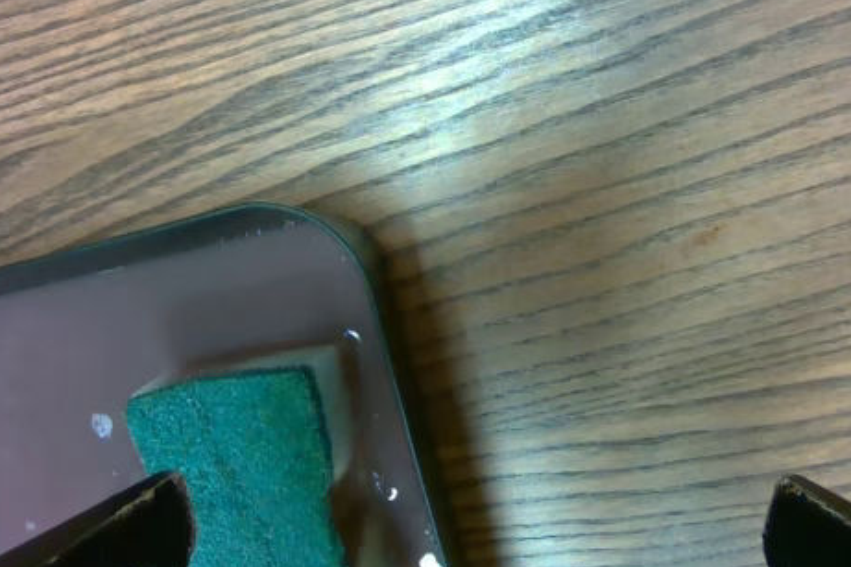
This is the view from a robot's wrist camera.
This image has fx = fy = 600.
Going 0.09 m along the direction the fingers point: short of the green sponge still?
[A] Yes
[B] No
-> [B] No
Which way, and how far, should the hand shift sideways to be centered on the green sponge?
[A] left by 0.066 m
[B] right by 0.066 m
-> [A] left by 0.066 m
